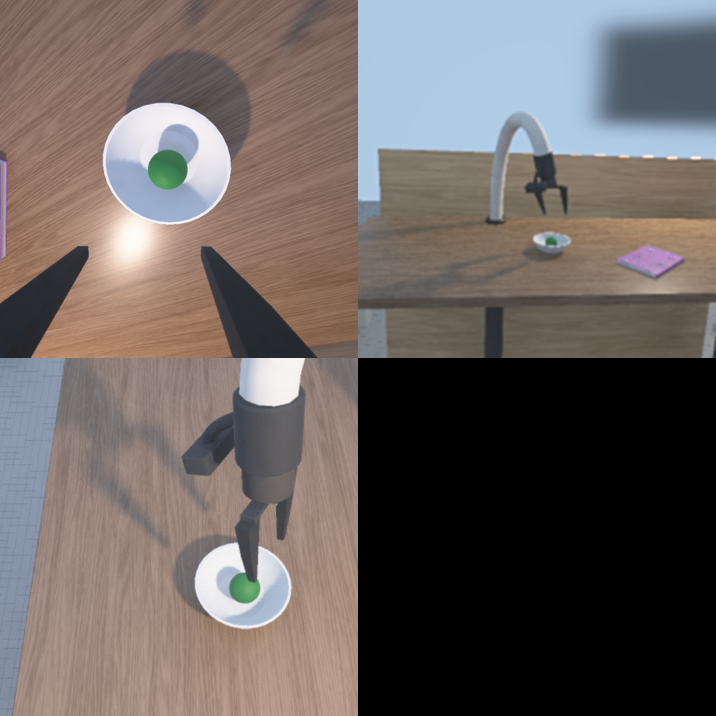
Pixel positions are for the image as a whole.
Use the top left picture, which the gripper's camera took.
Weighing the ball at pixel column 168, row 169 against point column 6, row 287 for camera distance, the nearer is the ball at pixel column 168, row 169.
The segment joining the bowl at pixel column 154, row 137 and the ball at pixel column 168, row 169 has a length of 5.1cm.
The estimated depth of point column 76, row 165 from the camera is 24.4cm.
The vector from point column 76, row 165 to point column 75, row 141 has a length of 3.2cm.
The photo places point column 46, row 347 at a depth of 44.7cm.
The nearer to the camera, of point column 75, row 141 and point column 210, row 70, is point column 210, row 70.
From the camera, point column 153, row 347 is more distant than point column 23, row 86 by 18.5cm.
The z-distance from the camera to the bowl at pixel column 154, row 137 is 21.7cm.
